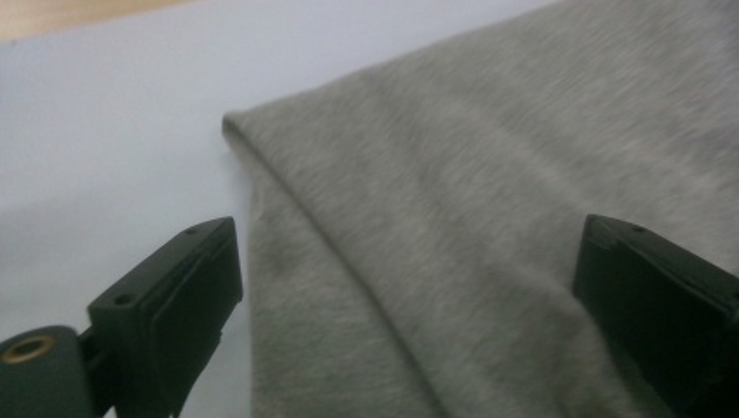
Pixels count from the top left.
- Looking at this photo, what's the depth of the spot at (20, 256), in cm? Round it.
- about 12 centimetres
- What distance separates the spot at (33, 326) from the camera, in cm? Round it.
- about 11 centimetres
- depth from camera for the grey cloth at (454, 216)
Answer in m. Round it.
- about 0.10 metres
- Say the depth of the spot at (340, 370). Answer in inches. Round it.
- about 3 inches
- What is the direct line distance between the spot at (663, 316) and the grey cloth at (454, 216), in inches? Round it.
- about 2 inches
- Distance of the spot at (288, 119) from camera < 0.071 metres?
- no
